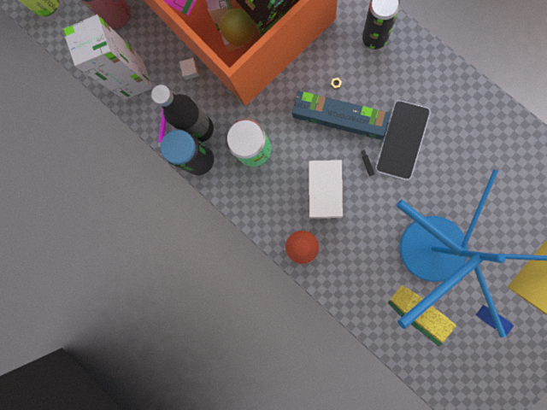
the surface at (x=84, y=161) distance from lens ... 1.743 m
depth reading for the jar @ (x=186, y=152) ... 0.760 m
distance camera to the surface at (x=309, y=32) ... 0.852 m
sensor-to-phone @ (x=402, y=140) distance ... 0.862 m
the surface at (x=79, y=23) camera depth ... 0.746 m
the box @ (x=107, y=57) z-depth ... 0.754 m
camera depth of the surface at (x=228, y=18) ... 0.813 m
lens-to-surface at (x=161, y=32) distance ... 0.936 m
